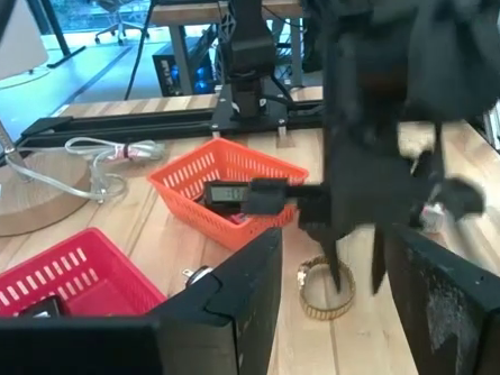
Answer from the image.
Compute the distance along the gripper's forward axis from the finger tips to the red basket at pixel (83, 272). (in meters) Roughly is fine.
0.19 meters along the approach axis.
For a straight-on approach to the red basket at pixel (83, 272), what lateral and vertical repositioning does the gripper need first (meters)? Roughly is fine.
0.22 meters left and 0.15 meters down should do it.
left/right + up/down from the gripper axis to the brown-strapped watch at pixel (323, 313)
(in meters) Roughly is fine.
The alignment correction needed for the brown-strapped watch at pixel (323, 313) in the gripper's own frame is 0.01 meters right and 0.17 meters down.
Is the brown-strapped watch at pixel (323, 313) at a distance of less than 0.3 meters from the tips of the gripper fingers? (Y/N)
Y
